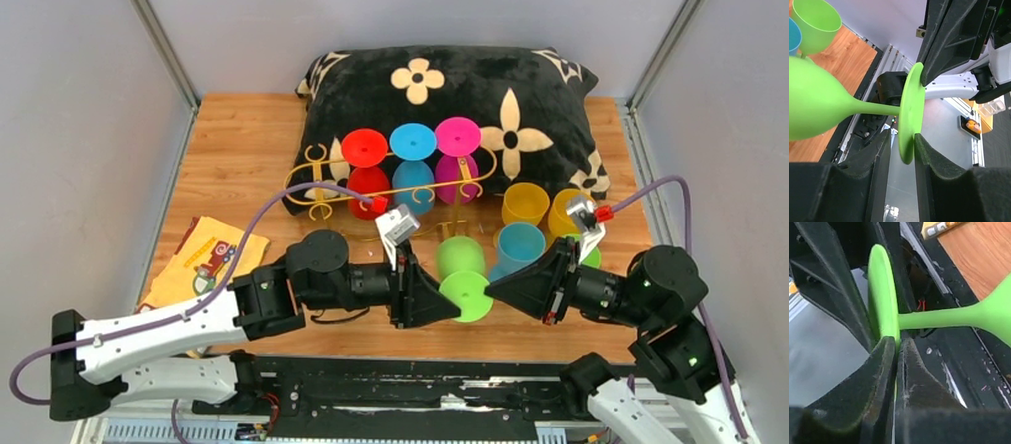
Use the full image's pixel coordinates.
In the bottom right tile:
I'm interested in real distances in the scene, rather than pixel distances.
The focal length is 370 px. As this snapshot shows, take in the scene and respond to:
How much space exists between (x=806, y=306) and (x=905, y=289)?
2.577 ft

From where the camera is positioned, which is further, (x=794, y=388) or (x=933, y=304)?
(x=794, y=388)

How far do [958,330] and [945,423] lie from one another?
55.1cm

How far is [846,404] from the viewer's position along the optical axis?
8.2 centimetres

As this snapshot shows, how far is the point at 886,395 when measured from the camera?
92mm

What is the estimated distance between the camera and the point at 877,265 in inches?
7.11

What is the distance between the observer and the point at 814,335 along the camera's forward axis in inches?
33.53

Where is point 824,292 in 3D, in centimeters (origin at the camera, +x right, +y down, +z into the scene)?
(-4.7, -2.6, 23.1)

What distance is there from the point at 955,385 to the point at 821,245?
1.256 ft

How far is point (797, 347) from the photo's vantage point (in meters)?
0.88

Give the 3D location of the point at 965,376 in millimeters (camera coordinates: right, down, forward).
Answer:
(94, 62, 528)

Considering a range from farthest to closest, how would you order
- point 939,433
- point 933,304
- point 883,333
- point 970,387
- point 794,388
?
point 794,388, point 933,304, point 970,387, point 883,333, point 939,433

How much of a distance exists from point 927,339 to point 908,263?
0.13 metres

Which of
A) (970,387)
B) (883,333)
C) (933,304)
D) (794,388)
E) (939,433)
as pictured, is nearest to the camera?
(939,433)

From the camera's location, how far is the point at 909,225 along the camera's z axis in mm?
808

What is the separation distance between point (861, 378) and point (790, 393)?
2.476ft

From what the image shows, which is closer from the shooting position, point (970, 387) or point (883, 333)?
point (883, 333)

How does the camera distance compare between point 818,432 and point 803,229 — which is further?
point 803,229

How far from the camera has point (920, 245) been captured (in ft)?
2.44

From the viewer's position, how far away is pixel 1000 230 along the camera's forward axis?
0.61 m

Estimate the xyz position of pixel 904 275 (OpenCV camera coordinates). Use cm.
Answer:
(0.3, -3.1, 19.8)

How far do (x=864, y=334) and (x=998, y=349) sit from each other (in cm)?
36.1

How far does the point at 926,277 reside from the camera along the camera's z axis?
0.65 m
